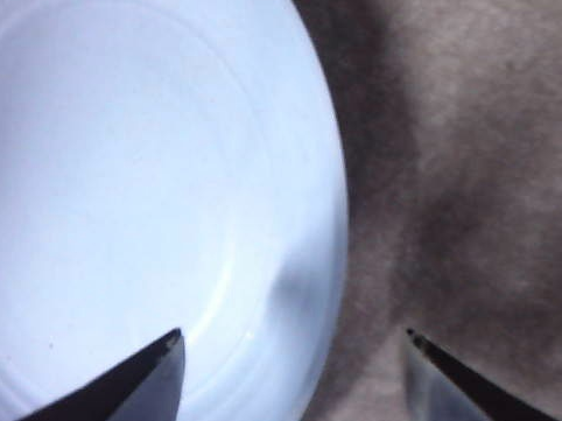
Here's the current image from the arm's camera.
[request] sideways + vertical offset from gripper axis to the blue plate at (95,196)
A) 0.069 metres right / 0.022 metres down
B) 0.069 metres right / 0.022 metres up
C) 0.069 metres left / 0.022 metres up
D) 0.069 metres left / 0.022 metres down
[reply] C
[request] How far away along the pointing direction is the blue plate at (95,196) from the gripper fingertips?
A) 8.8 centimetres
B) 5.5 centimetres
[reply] B
